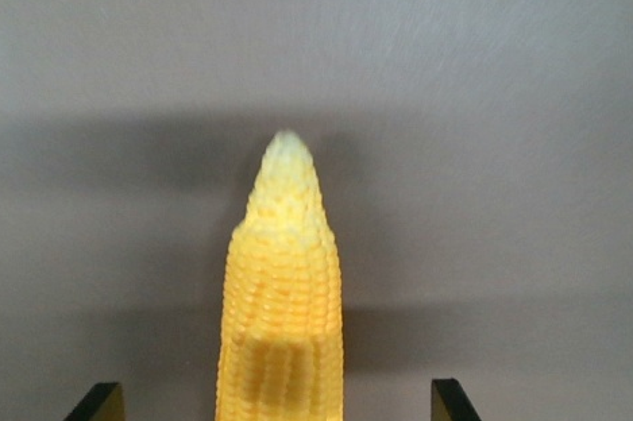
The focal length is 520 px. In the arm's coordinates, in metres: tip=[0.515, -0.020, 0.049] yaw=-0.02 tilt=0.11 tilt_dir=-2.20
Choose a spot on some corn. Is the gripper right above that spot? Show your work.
Corn: at (280, 320)
Going straight down, the gripper lands at: (279, 389)
Error right in the image: about 0.001 m
Error up in the image: about 0.023 m
Image right, in the arm's axes = (cos(yaw), sin(yaw)) = (cos(-0.02), sin(-0.02)) = (1.000, -0.020)
Image up, in the arm's axes = (-sin(yaw), cos(yaw)) = (0.020, 1.000)
Move = error right * image right + error up * image up = 0.001 * (1.000, -0.020) + 0.023 * (0.020, 1.000) = (0.001, 0.023) m
Target = tip + move = (0.515, -0.020) + (0.001, 0.023) = (0.516, 0.003) m
Distance to move = sqrt(0.001^2 + 0.023^2) = 0.023 m
Lined up (within 0.02 m)? 0.023 >= 0.02, so no
